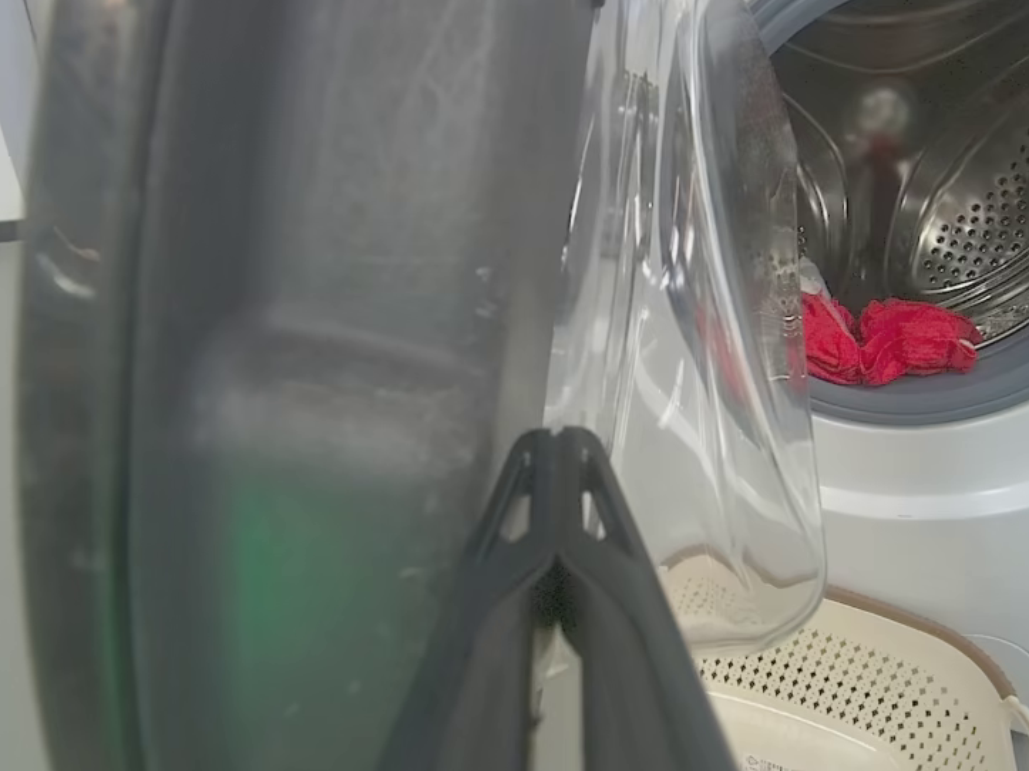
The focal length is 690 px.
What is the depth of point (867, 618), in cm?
56.8
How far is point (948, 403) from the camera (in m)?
0.49
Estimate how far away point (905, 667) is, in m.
0.57
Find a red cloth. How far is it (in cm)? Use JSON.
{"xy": [918, 340], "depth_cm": 51.7}
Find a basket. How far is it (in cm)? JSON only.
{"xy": [874, 710], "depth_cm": 59.0}
